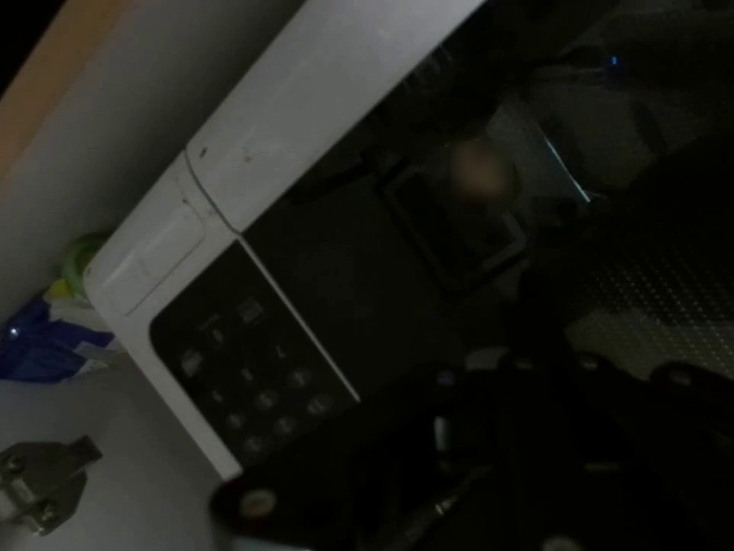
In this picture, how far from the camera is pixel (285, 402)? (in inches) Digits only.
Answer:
9.4
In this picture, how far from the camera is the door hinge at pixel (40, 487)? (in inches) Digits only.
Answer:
11.9
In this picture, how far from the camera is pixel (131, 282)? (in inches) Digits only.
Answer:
10.1
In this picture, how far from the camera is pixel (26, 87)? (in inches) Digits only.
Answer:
7.7
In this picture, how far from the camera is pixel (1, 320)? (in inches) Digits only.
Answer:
13.3
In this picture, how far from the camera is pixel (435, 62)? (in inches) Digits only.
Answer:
6.6
